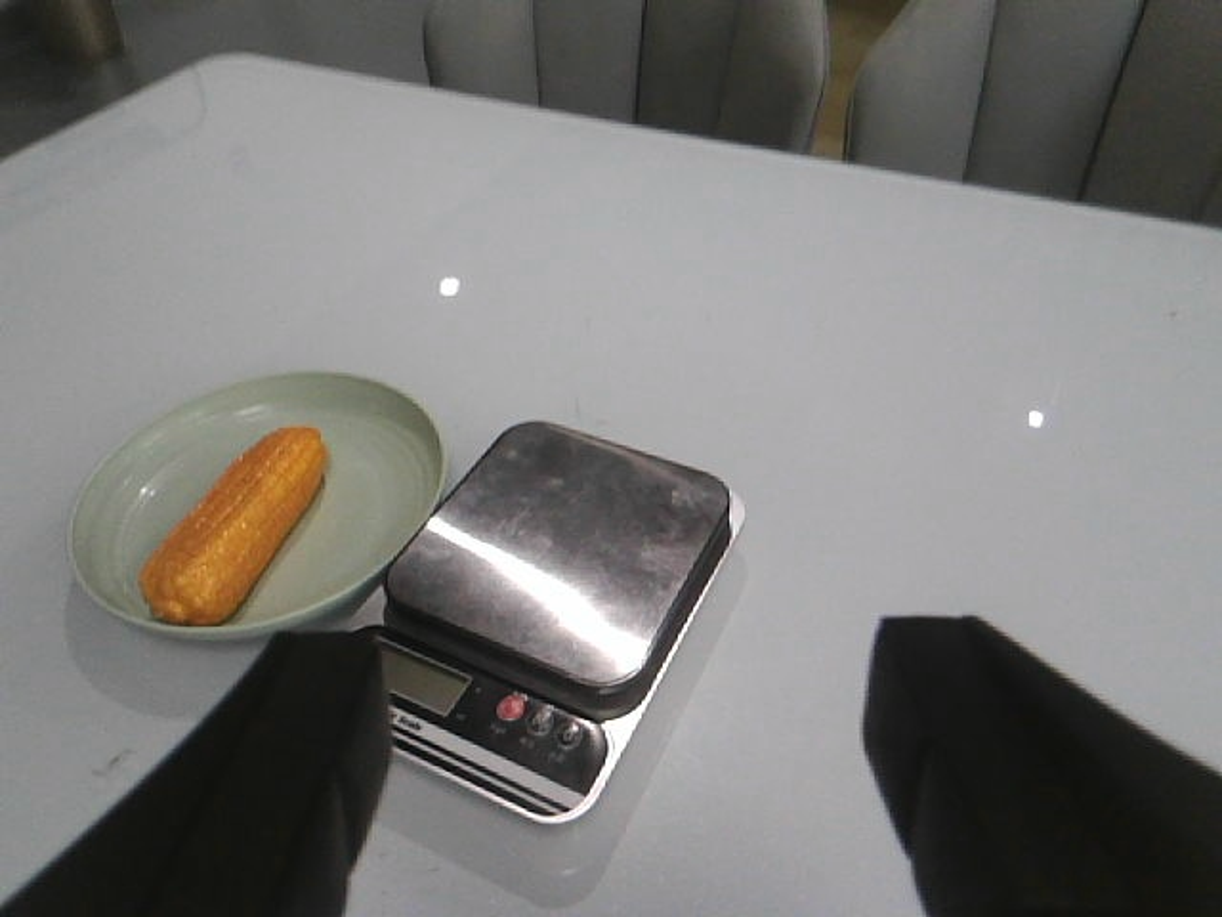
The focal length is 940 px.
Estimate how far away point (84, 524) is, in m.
0.500
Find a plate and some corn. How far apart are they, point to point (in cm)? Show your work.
Plate: pixel (384, 478), depth ≈ 54.1 cm
Corn: pixel (210, 562), depth ≈ 45.2 cm
Gap in the image plane ≈ 7.1 cm
Depth gap = 54.1 - 45.2 = 8.9 cm
Straight-line distance = sqrt(gap in the image plane^2 + depth gap^2) = sqrt(7.1^2 + 8.9^2) = 11.4 cm
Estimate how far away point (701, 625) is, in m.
0.468
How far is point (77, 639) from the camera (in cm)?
47.2
